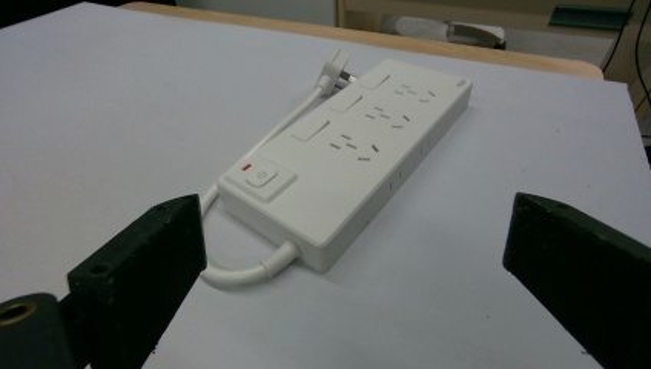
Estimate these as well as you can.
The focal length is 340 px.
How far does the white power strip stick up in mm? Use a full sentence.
In this pose, the height of the white power strip is 27 mm.
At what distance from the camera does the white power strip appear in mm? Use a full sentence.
The z-distance from the camera to the white power strip is 200 mm.
